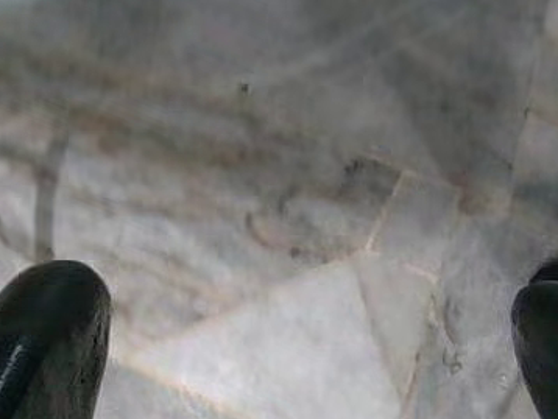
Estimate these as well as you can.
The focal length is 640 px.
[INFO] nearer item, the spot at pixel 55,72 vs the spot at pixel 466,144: spot at pixel 466,144
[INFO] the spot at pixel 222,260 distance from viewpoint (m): 0.655
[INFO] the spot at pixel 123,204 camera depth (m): 0.682
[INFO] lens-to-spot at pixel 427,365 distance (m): 0.604
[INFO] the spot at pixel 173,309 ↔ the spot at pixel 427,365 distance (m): 0.270
